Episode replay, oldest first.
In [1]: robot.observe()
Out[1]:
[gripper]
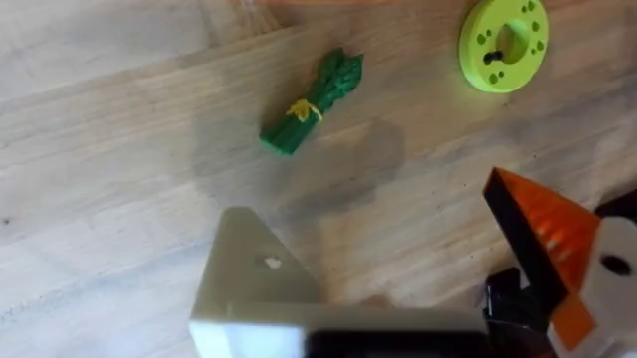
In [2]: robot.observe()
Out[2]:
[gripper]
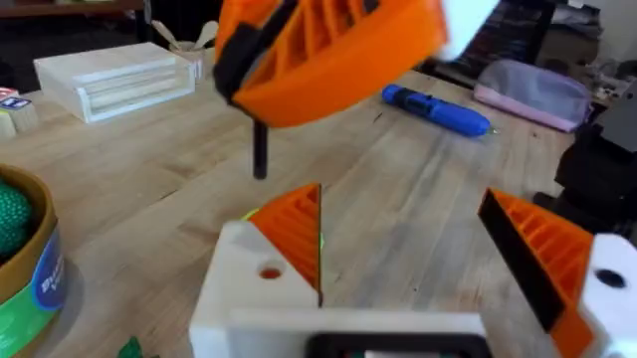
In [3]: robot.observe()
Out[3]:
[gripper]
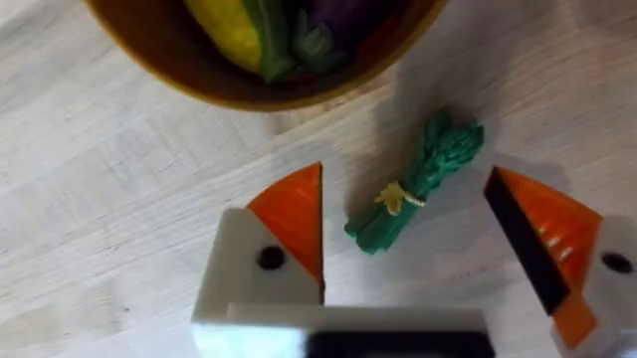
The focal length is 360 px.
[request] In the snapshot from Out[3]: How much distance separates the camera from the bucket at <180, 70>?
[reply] 0.151 m
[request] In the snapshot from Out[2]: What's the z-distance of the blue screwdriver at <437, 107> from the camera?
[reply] 0.680 m
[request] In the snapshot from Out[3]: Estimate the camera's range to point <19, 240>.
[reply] 0.289 m
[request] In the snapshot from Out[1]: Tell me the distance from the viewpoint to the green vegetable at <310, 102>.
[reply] 0.300 m
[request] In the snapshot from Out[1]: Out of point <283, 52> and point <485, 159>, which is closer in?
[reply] Point <283, 52>
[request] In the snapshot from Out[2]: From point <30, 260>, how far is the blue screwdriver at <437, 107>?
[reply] 0.639 m
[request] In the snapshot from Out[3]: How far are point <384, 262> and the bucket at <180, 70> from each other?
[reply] 0.176 m
